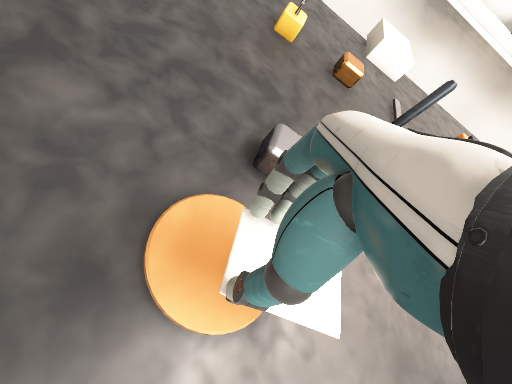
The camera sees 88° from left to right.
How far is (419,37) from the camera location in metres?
1.19

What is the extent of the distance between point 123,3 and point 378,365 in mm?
516

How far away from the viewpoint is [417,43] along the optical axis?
1.21m

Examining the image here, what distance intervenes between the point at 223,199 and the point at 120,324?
132 mm

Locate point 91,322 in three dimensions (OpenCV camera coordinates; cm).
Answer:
(-11.0, 8.8, 18.0)

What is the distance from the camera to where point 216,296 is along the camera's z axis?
0.22 metres

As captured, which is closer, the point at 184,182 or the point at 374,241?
the point at 374,241

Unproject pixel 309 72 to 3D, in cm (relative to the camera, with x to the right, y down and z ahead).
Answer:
(10.2, -22.7, 50.8)

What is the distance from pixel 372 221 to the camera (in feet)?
0.23

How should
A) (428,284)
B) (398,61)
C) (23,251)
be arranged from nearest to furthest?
1. (428,284)
2. (23,251)
3. (398,61)

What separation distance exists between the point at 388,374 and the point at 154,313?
0.824 ft

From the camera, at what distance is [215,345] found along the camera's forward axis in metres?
0.21

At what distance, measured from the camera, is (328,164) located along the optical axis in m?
0.11

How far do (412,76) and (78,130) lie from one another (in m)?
1.51

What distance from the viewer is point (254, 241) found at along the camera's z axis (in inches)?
7.54

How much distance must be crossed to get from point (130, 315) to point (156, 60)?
280 mm

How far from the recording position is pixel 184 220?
0.775 feet

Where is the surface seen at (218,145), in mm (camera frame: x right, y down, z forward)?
(-43, -54, 309)

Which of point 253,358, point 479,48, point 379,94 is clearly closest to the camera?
point 253,358

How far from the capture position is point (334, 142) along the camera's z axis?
0.349ft

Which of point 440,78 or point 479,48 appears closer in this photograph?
point 479,48

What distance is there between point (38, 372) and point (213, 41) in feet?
1.36

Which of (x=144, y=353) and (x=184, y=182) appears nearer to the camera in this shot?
(x=144, y=353)
